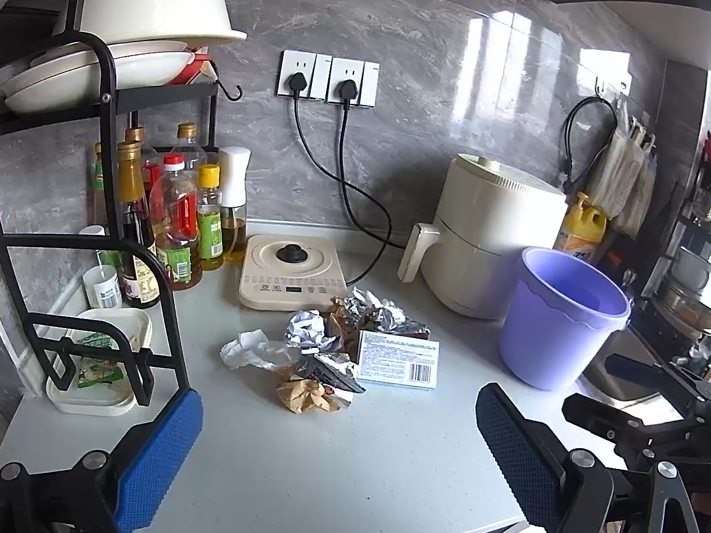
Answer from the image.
How long is the white barcode box at pixel <389, 359> from one end to the other? I need it in centimetres. Leave out the unit. -> 10.3
For this image, determine the depth of the white barcode box at pixel <389, 359>. I need it in centimetres. Leave out the unit. -> 43.0
Of the two, the black rack at pixel <114, 103> and the purple bucket at pixel <567, 308>, which one is farther back? -> purple bucket
